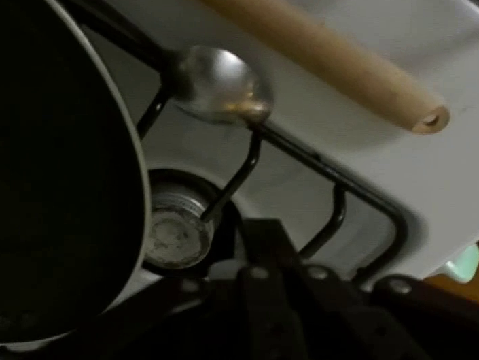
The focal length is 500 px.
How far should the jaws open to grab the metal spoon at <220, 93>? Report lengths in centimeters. 4 centimetres.
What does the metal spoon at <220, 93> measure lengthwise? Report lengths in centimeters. 5 centimetres.
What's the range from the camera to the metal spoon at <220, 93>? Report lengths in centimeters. 26 centimetres.
